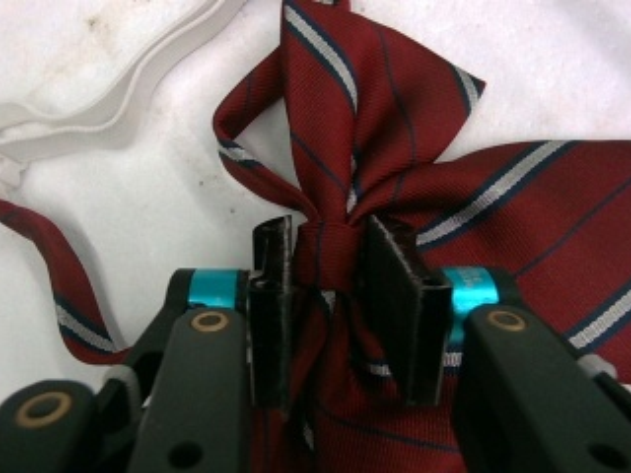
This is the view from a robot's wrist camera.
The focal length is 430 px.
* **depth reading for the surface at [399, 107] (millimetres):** 114
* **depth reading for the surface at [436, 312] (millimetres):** 73
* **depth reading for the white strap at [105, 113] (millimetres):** 118
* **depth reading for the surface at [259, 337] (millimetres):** 73
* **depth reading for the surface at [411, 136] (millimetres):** 107
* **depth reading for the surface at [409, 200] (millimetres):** 95
